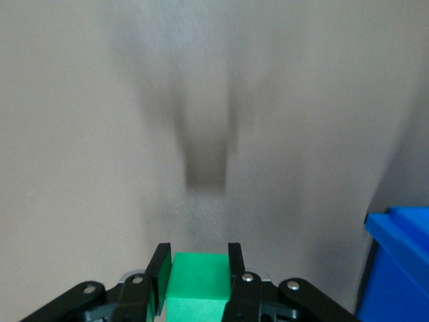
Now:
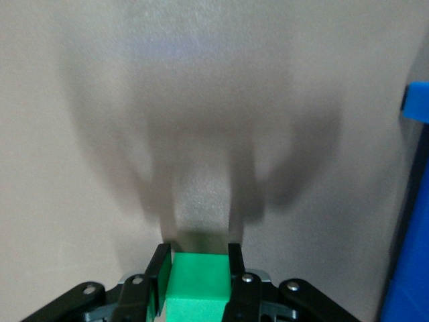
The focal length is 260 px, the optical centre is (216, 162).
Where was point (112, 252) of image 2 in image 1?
hidden
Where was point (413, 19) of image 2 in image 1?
[369, 184]
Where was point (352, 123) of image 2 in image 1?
[338, 229]
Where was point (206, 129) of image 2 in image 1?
[259, 230]
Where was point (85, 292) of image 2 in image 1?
on the gripper
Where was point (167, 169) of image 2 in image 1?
hidden
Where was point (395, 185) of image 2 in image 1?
[360, 260]
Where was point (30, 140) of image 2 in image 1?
[158, 233]
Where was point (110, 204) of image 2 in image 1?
hidden
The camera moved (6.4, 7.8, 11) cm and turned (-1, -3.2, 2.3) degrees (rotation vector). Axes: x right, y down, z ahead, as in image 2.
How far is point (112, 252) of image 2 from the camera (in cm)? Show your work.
Same point in image 1: hidden, so can't triangulate
Estimated depth ≈ 16.9 cm
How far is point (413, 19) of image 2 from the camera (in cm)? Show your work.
Same point in image 1: (369, 184)
Lens distortion: small
Corrected for the turn = (369, 184) rotated by (1, 3.2, -2.3) degrees = (390, 173)
Shift in y = 173 − 19 = 154 px
Pixels from centre = 173 − 162 = 11 px
Depth = (focal length × move down − pixels from centre × move ahead) / shift = (260 × 7.8 − 11 × 11) / 154 = (2028 − 121) / 154 = 1907 / 154 = 12.4 cm
